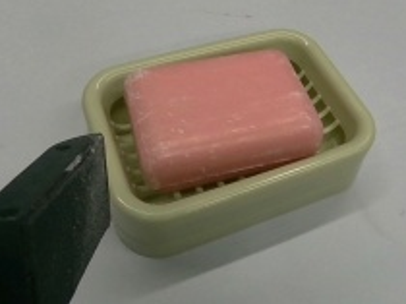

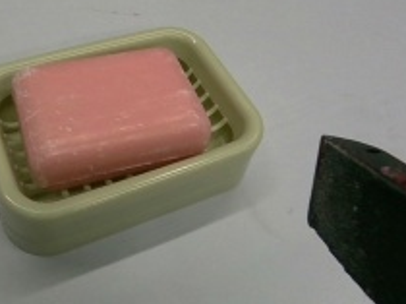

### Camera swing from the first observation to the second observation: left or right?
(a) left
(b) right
b

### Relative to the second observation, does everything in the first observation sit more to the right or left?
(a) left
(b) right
b

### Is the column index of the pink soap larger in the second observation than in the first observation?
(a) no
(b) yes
a

